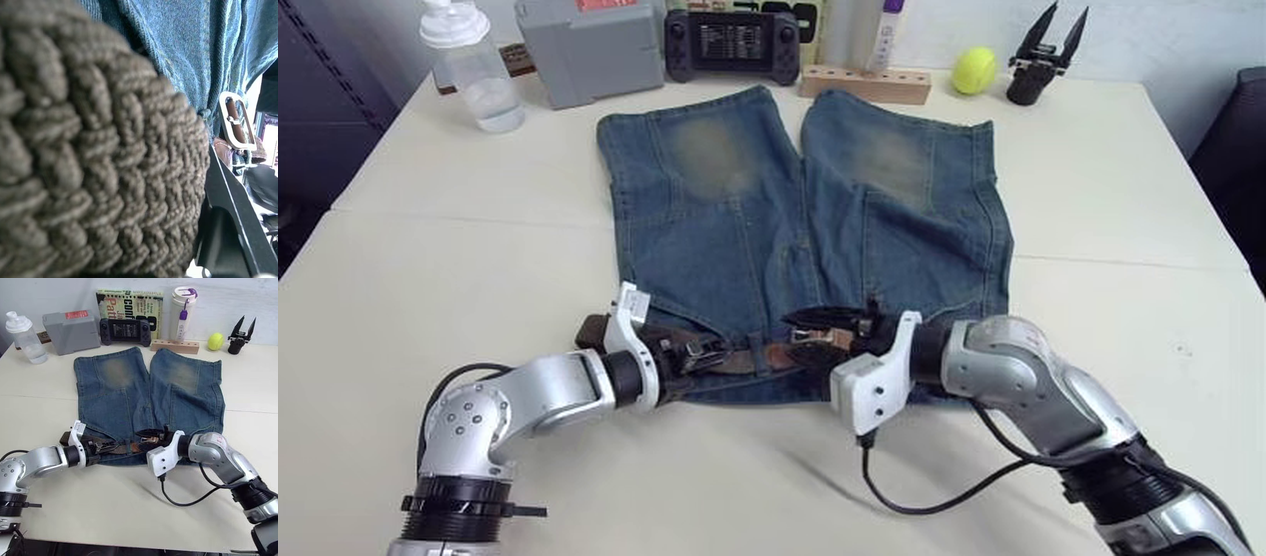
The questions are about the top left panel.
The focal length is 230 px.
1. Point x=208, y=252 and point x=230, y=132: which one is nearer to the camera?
point x=208, y=252
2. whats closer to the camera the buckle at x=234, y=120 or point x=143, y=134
point x=143, y=134
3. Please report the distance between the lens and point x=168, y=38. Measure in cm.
9.2 cm
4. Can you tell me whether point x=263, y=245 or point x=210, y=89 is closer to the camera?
point x=263, y=245
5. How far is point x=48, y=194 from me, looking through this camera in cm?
4.1 cm
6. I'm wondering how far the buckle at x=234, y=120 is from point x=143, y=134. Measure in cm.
8.3 cm
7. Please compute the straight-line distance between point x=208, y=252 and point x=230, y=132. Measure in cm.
6.8 cm
